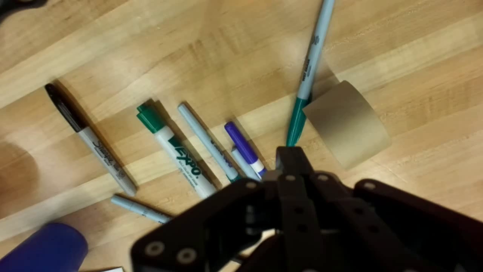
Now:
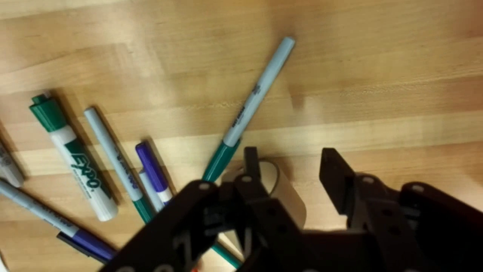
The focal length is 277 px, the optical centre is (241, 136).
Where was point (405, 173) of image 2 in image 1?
[474, 76]
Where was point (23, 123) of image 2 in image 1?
[129, 136]
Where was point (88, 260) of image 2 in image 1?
hidden
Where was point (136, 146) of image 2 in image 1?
[225, 126]
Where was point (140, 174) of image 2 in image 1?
[232, 152]
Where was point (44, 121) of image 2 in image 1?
[149, 123]
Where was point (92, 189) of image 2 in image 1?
[196, 176]
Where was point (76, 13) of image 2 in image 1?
[159, 28]
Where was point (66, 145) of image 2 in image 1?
[169, 140]
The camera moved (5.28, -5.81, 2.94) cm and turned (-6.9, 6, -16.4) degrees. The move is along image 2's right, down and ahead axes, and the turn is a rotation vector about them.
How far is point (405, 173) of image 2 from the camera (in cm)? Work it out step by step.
Same point in image 1: (474, 76)
Lens distortion: small
Corrected for the turn = (474, 76) rotated by (6.9, -6, 16.4) degrees = (443, 108)
Shift in y = 108 - 173 = -65 px
Pixels from centre = 108 - 136 = -28 px
Depth = (focal length * move down - pixels from centre * move ahead) / shift = (277 * (-5.81) - (-28) * 2.94) / (-65) = (-1609.37 - (-82.32)) / (-65) = -1527.05 / (-65) = 23.5 cm
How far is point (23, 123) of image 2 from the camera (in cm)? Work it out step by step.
Same point in image 1: (129, 136)
Lens distortion: small
Corrected for the turn = (129, 136) rotated by (6.9, -6, 16.4) degrees = (102, 64)
Shift in x = 102 - 23 = 79 px
Pixels from centre = 102 - 241 = -139 px
Depth = (focal length * move right - pixels from centre * move ahead) / shift = (277 * 5.28 - (-139) * 2.94) / 79 = (1462.56 - (-408.66)) / 79 = 1871.22 / 79 = 23.7 cm
